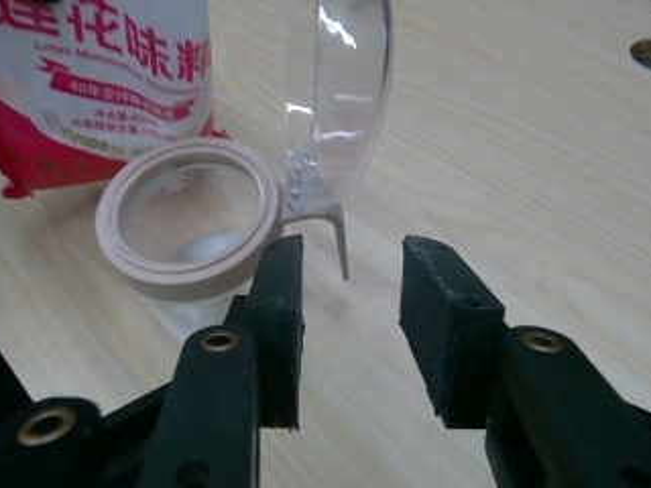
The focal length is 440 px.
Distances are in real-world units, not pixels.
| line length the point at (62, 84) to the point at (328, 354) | 19.3 cm |
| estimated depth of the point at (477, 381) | 7.8 cm |
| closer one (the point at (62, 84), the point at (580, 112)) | the point at (62, 84) |
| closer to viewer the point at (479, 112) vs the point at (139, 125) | the point at (139, 125) |
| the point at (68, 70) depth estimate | 20.5 cm |
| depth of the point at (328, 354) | 24.5 cm |
